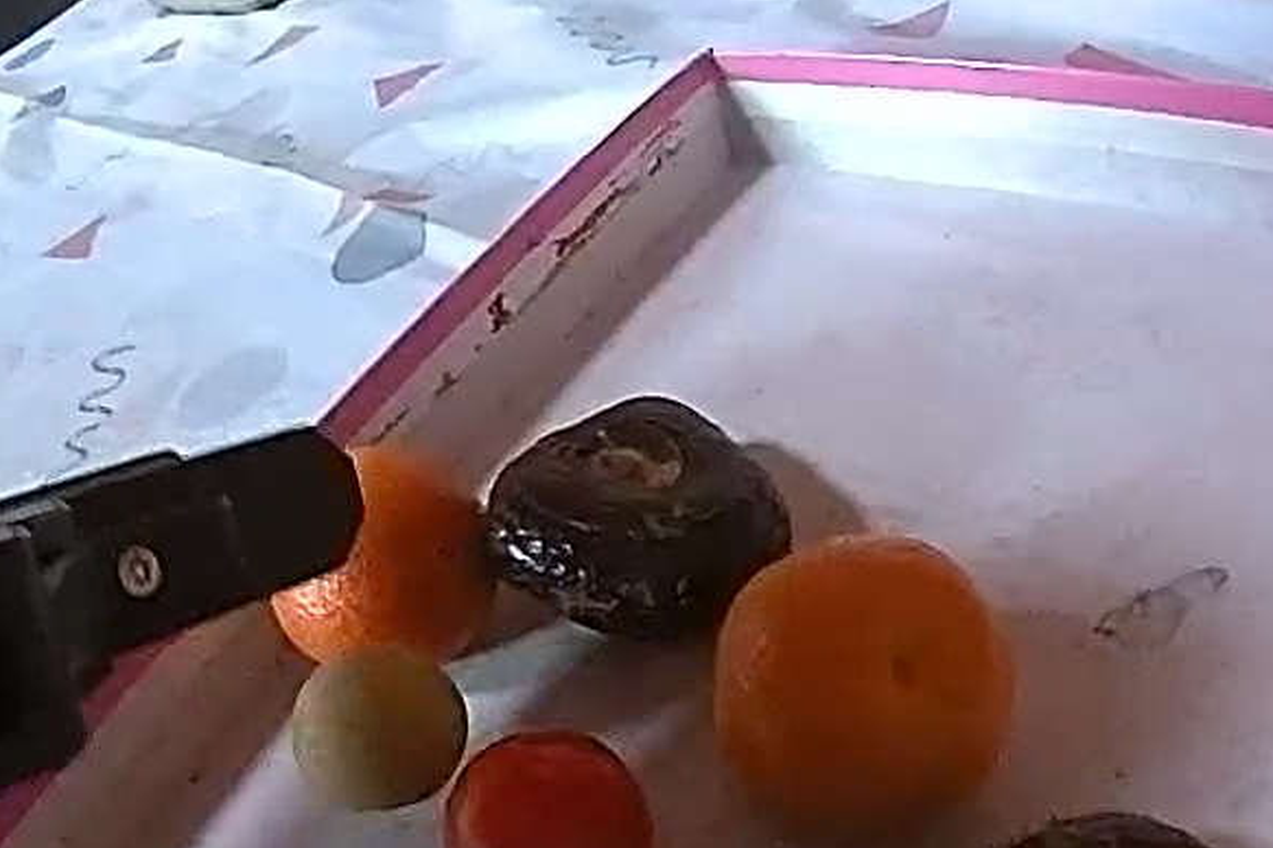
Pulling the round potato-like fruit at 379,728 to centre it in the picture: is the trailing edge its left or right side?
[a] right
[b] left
b
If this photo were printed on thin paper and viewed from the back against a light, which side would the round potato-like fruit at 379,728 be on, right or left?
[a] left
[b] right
b
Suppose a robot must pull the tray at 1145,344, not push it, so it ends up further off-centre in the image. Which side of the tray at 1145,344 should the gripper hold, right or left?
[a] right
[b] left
a
